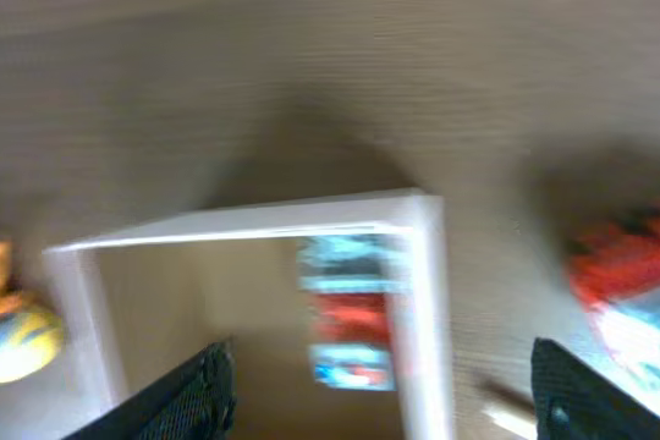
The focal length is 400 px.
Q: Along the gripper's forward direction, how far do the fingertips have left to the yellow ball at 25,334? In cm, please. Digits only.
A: 18.7
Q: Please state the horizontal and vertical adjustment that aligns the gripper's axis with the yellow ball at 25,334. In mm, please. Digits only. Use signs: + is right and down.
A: [-293, 155]
